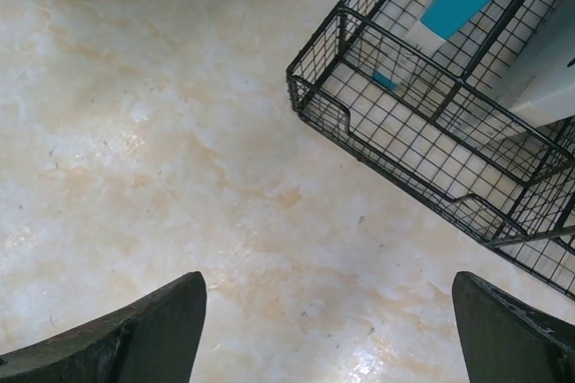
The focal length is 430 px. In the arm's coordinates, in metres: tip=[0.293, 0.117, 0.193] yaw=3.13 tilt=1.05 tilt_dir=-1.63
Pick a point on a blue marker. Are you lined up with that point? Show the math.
Blue marker: at (389, 74)
Where the gripper would land, going straight down: (313, 291)
Gap right in the picture ≈ 0.053 m
Gap up in the picture ≈ 0.159 m
Picture right, in the arm's axes = (cos(yaw), sin(yaw)) = (cos(3.13), sin(3.13)) = (-1.000, 0.012)
Picture up, in the arm's axes = (-sin(yaw), cos(yaw)) = (-0.012, -1.000)
Move = gap right × picture right + gap up × picture up = 0.053 × (-1.000, 0.012) + 0.159 × (-0.012, -1.000) = (-0.055, -0.158) m
New position = tip + move = (0.293, 0.117) + (-0.055, -0.158) = (0.238, -0.041) m
Distance to move = √((-0.055)² + (-0.158)²) = 0.167 m
Lined up (within 0.02 m)? 0.167 ≥ 0.02, so no
